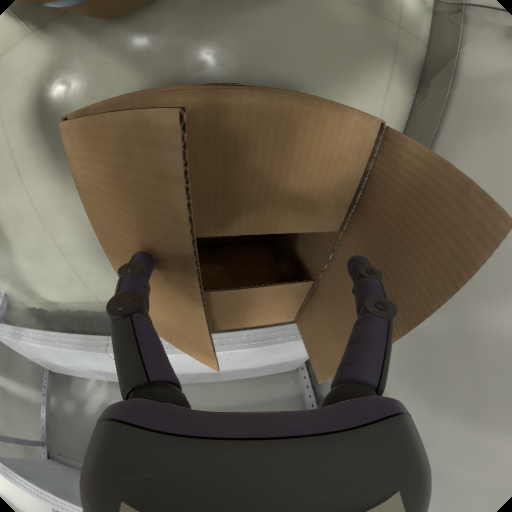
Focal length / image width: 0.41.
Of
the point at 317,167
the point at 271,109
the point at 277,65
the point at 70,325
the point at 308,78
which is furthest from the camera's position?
the point at 70,325

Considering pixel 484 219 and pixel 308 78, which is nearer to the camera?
pixel 484 219

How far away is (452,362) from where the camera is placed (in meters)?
0.267

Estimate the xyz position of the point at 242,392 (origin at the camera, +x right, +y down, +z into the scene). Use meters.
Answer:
(-0.067, 0.674, 0.894)

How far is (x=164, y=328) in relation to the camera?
272 millimetres

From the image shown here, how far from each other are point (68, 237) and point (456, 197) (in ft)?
2.307

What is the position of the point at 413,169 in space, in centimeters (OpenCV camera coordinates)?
(12.7, -7.0, 12.8)

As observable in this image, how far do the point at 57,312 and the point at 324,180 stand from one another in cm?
110.4

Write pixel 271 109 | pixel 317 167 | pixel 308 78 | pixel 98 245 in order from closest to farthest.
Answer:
1. pixel 271 109
2. pixel 317 167
3. pixel 308 78
4. pixel 98 245

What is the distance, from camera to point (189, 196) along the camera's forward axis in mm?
85

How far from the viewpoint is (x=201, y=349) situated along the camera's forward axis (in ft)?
0.834

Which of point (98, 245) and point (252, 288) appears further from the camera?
point (98, 245)

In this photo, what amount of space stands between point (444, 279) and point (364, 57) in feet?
1.358

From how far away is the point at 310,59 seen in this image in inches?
9.58

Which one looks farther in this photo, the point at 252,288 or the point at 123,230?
the point at 252,288

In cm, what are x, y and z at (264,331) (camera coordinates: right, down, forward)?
(2.4, 21.6, 57.9)

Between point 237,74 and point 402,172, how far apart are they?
296 mm

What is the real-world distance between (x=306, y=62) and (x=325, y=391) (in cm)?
115.3

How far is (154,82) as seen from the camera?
0.766 feet

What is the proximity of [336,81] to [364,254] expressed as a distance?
1.080ft

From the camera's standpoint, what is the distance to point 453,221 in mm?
102

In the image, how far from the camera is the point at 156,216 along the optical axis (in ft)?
0.331

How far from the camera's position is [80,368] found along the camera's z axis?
0.579m
